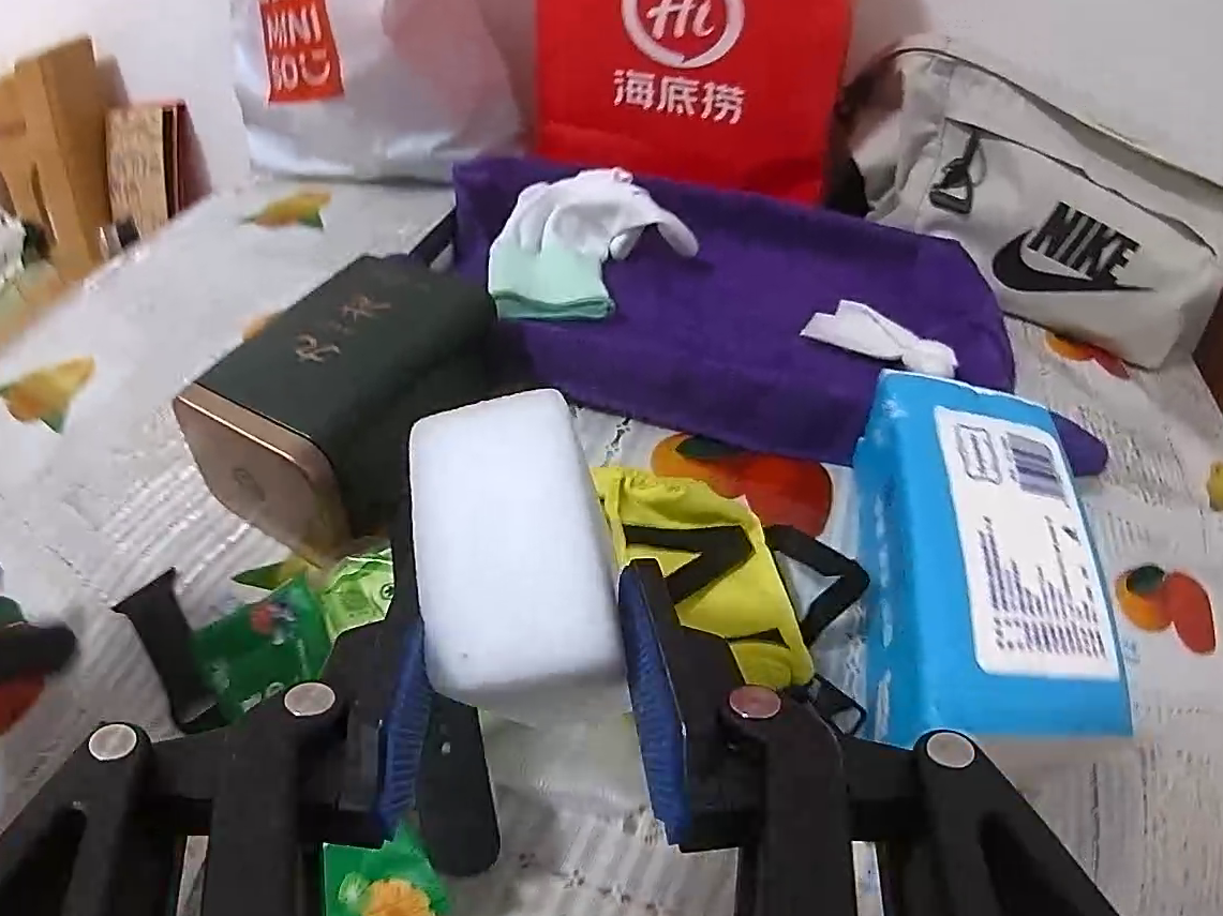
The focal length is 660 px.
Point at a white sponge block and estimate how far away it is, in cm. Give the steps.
Pixel: (509, 531)
Edges: (416, 569), (611, 550)
Size in pixels = √((611 − 416)² + (569 − 550)²) = 196 px
Actual size ≈ 3.2 cm
Depth = focal length × actual size ÷ size in pixels = 660 × 3.2 ÷ 196 = 10.8 cm
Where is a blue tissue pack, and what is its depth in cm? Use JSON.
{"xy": [986, 609], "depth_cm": 15.9}
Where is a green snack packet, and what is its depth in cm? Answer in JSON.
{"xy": [265, 648], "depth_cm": 20.0}
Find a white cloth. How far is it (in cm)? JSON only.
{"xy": [861, 329], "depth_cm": 33.9}
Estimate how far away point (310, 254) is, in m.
0.426
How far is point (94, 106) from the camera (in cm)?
73.5
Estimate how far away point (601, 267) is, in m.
0.400
